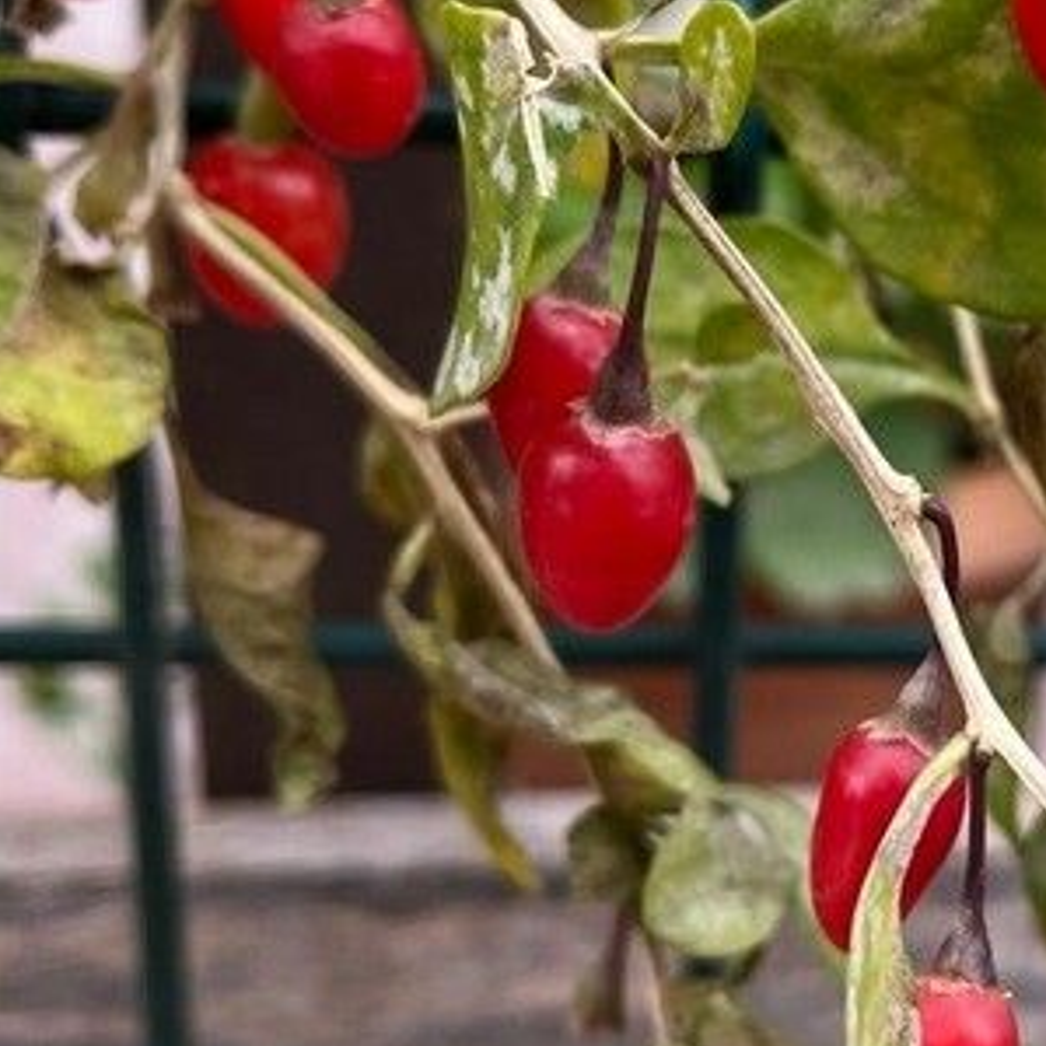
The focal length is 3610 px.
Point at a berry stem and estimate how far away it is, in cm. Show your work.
Location: (631, 341)
Endpoints: (617, 425), (662, 159)
Apparent size = sqrt((662 - 617)^2 + (425 - 159)^2) = 270 px
Real size: about 1.7 cm
Distance from the camera = focal length * real size / apparent size = 3610 * 1.7 / 270 = 22.7 cm
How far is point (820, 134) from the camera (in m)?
0.243
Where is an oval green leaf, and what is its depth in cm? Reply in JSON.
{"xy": [1002, 141], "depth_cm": 23.7}
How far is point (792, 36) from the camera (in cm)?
24.0
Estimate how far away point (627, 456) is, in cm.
22.2
